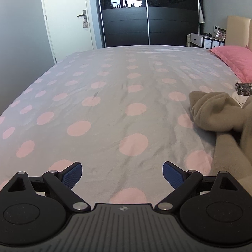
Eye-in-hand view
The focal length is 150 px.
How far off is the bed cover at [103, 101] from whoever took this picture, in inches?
20.8
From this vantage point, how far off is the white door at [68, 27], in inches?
74.5
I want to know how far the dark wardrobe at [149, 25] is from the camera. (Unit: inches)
76.0
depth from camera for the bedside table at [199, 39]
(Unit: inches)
57.7
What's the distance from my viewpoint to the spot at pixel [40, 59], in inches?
73.1
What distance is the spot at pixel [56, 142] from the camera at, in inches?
14.9
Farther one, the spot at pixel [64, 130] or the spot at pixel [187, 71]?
spot at pixel [187, 71]
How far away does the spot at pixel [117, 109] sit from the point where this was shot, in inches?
18.8
